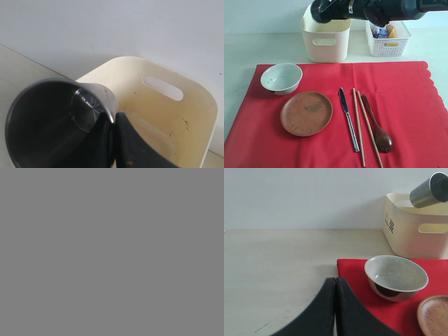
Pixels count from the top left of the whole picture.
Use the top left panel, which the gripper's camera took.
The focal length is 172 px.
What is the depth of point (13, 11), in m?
0.457
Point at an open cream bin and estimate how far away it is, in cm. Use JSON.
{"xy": [182, 119], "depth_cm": 30.7}
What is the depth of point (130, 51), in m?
0.320
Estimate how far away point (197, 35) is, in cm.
24.4
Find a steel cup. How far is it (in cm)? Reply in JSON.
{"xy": [52, 122], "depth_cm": 15.1}
